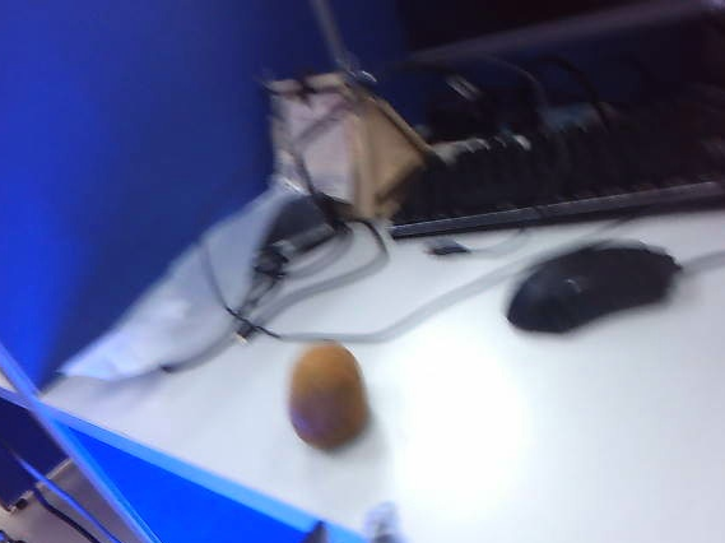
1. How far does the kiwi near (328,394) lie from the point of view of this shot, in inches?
About 13.7 in
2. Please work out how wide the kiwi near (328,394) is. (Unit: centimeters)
About 5.0 cm
